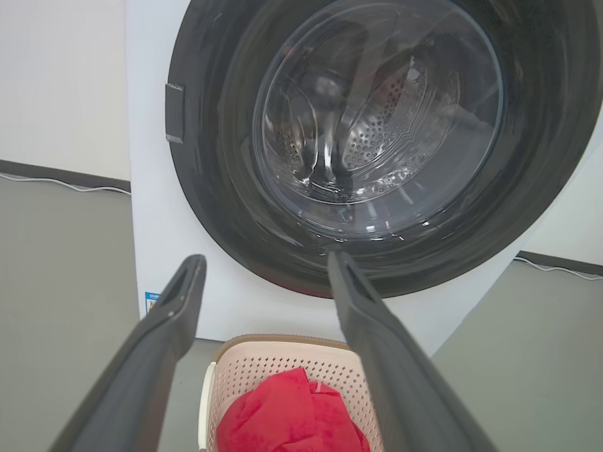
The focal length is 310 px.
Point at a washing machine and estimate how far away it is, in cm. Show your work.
Pixel: (371, 129)
Endpoints: (131, 177), (571, 177)
Apparent size = 571 − 131 = 440 px
Real size ≈ 52.9 cm
Depth = focal length × real size ÷ apparent size = 310 × 52.9 ÷ 440 = 37.3 cm
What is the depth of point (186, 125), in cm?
33.2
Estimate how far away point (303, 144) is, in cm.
40.2
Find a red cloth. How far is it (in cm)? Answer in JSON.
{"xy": [287, 416], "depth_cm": 42.7}
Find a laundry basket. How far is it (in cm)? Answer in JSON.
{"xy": [257, 355], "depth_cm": 47.7}
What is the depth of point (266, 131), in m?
0.378
